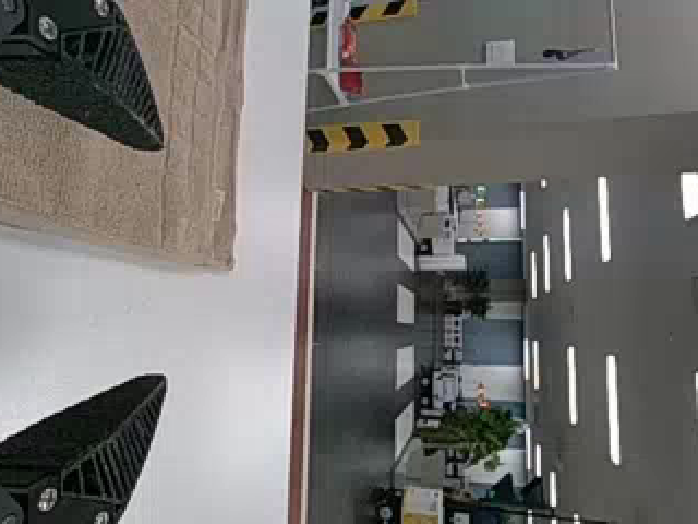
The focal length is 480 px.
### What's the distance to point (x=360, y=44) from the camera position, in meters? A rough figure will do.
2.32m

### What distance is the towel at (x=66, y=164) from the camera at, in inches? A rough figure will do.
11in

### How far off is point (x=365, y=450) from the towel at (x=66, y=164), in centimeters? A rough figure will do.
498cm

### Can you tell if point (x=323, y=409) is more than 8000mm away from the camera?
nope

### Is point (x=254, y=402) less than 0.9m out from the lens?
yep

